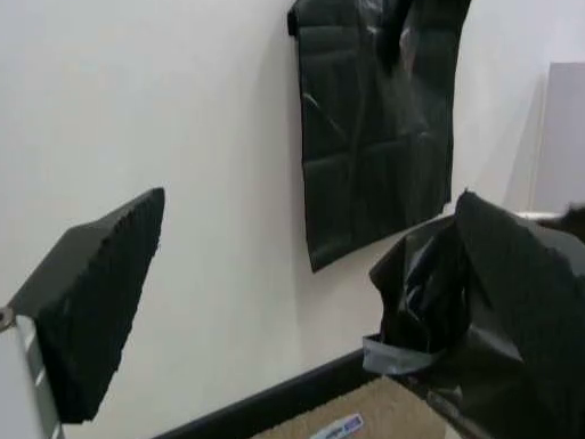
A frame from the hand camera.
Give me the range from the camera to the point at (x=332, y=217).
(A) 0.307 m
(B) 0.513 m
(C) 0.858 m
B
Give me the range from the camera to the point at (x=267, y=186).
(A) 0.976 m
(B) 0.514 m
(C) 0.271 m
B
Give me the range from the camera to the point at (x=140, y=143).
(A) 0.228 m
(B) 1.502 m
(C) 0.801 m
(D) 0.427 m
D
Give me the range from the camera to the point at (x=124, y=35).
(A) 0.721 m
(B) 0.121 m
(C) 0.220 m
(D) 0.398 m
D
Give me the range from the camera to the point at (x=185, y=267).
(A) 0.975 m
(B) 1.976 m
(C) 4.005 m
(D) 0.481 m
D
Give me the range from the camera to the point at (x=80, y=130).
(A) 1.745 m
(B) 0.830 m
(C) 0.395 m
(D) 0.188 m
C
